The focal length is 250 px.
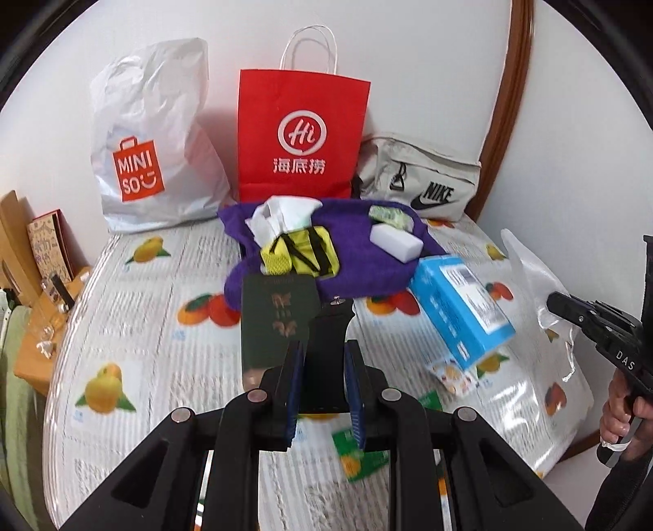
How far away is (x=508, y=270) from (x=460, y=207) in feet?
0.66

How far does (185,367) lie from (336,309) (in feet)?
0.64

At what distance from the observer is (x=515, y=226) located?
1.914ft

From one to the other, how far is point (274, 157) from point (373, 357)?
0.37 metres

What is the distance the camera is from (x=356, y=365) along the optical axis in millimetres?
100

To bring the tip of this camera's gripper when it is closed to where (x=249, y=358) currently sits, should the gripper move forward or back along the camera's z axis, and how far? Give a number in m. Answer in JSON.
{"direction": "forward", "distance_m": 0.060}

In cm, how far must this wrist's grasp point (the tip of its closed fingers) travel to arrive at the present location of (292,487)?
15.0

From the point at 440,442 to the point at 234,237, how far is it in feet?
1.10

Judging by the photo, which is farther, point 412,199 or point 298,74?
point 412,199

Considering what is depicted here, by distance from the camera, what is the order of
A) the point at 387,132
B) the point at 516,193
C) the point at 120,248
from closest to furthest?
the point at 120,248, the point at 387,132, the point at 516,193

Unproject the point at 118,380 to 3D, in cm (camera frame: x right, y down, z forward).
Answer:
(-22.5, 10.8, 19.3)

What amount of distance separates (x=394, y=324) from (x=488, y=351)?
13.0 cm

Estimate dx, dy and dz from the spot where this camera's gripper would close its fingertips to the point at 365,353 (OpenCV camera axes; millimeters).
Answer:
(50, 46, 150)

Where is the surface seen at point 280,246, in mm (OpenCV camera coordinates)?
(-51, -45, 303)

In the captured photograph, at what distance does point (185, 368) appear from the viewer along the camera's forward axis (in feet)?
0.75

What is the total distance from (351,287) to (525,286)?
8.06 inches

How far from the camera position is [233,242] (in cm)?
38.4

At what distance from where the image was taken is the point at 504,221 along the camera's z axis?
2.036ft

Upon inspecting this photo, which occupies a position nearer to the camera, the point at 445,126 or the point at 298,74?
the point at 298,74

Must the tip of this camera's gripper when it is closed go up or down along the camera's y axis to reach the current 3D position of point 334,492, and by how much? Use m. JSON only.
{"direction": "down", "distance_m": 0.151}

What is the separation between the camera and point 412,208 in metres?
0.52

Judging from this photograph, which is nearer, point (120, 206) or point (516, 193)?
point (120, 206)

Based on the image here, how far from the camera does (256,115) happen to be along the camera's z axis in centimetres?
34.3

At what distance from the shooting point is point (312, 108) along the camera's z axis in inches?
13.87

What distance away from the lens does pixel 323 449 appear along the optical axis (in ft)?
0.64

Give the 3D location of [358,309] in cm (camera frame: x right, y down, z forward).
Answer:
(4.7, 3.3, 32.4)

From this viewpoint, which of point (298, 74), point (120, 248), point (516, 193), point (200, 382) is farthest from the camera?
point (516, 193)
